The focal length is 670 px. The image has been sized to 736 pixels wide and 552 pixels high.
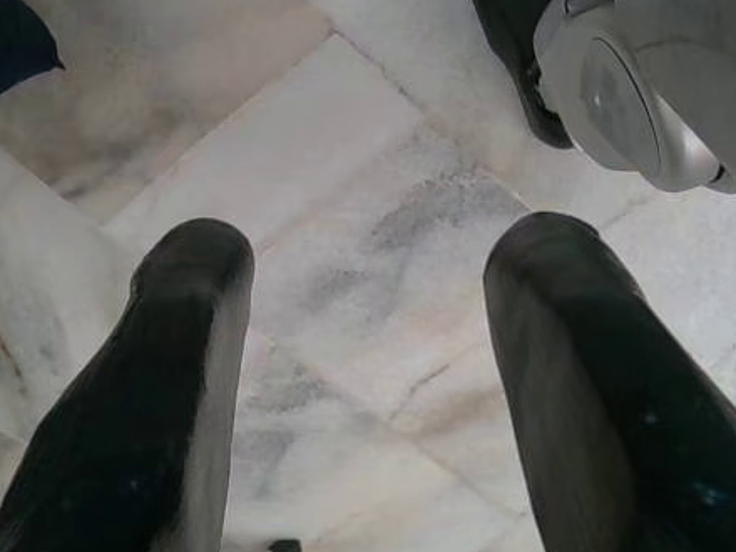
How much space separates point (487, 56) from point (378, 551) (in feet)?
1.88

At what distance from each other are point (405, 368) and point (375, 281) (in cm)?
10.3

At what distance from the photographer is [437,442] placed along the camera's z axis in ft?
2.42

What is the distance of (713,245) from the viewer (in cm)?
63.7

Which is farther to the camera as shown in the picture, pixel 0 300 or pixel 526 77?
pixel 0 300

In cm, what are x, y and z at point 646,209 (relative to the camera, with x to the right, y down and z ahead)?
(25.3, -6.1, 62.3)

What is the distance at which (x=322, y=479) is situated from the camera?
76.5cm

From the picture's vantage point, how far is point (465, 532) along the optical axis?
79.1cm

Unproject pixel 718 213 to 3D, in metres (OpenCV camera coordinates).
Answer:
(0.317, -0.058, 0.623)

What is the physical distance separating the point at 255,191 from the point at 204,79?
0.369 feet

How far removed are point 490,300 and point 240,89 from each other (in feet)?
1.68

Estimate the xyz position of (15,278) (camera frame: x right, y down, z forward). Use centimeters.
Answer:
(-37.1, 0.3, 67.6)

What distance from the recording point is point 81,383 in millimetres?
69

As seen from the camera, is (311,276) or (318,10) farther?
(311,276)

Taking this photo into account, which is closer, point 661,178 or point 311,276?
point 661,178

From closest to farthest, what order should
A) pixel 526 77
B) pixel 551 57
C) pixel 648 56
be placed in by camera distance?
pixel 648 56 < pixel 551 57 < pixel 526 77

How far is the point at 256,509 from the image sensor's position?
0.79 metres

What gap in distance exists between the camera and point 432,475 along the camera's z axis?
757 mm

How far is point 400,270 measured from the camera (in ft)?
2.14

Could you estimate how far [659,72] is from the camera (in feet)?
0.68

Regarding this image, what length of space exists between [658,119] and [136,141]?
500 mm

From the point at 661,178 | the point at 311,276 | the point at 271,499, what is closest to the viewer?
the point at 661,178

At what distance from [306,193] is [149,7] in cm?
21.6
